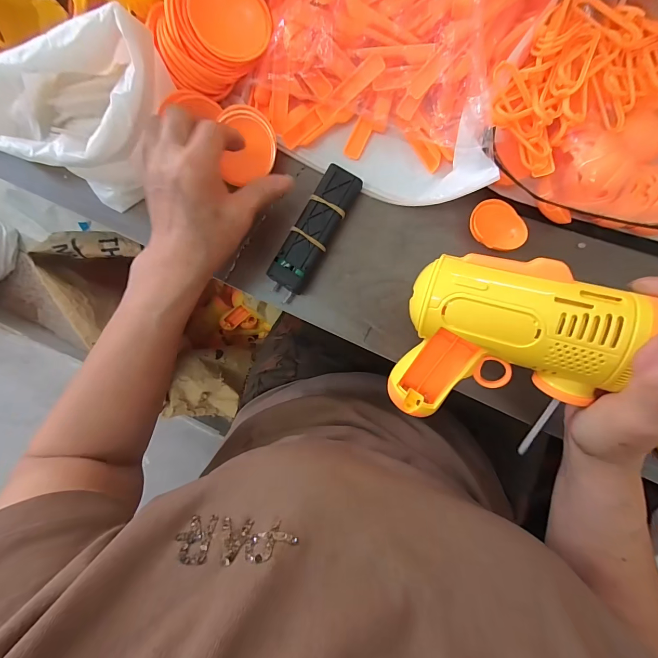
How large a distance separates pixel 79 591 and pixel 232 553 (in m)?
0.058

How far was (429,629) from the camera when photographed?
0.487 ft

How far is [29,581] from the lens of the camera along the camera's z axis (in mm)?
148

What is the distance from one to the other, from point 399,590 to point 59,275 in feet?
1.806

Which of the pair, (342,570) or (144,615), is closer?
(144,615)

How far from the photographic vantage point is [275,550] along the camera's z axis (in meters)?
0.155

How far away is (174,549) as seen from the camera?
0.157 metres

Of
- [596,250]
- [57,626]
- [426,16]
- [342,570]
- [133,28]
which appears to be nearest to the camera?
[57,626]

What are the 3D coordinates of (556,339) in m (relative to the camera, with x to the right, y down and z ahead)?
(0.127, 0.006, 0.187)

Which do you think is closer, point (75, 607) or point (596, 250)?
point (75, 607)

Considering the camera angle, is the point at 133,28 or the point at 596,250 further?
the point at 596,250

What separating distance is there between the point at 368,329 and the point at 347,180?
0.421ft

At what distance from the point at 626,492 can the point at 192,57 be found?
0.427m

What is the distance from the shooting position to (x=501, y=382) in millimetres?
232

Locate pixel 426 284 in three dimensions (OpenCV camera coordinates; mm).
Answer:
(64, -29, 219)

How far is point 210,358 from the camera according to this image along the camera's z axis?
2.180 ft

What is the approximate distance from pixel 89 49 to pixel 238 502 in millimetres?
308

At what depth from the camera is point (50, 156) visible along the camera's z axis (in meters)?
0.236

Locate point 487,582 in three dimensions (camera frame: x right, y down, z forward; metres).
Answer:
(0.081, 0.130, 0.172)

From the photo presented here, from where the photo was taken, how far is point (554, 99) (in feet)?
0.785

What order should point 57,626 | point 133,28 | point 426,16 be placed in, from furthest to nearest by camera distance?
point 426,16 → point 133,28 → point 57,626

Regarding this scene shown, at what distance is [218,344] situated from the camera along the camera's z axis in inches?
33.25

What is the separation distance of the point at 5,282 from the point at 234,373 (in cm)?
92.7
